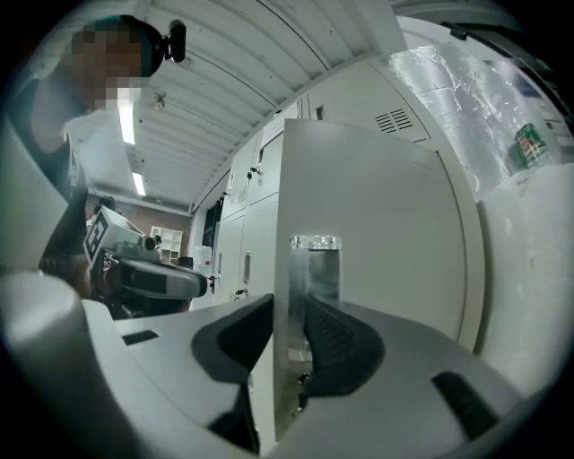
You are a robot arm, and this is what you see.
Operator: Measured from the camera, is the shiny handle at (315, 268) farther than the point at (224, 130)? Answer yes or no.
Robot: no
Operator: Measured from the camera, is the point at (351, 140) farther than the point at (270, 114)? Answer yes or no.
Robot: no
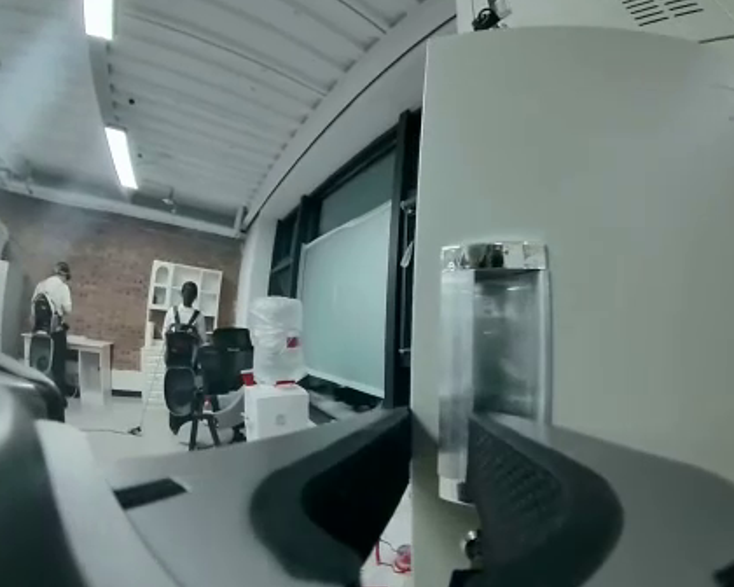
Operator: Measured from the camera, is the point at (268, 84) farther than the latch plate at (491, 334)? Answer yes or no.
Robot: yes
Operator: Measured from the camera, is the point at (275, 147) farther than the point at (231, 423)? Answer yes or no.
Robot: yes
